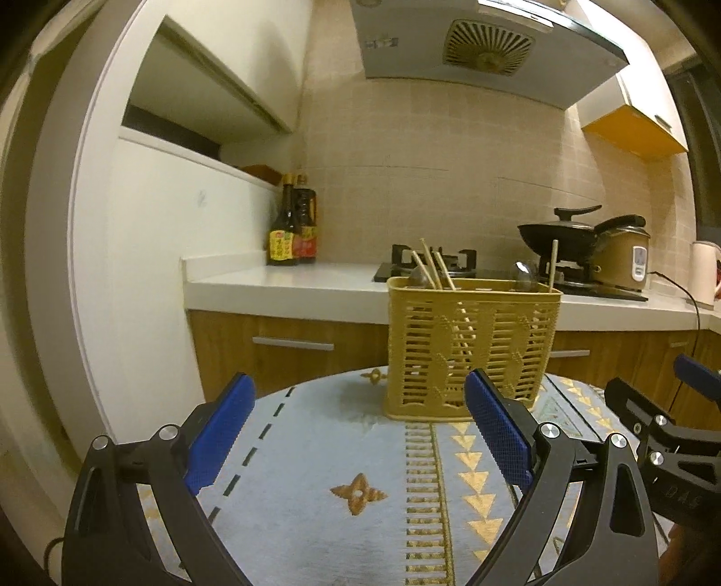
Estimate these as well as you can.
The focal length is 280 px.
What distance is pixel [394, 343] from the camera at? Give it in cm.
I'd estimate 26.0cm.
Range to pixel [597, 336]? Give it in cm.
The camera is 37.2cm from pixel [597, 336].
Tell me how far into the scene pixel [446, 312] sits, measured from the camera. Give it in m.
Close to 0.240m.
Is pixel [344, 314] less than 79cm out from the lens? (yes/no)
yes
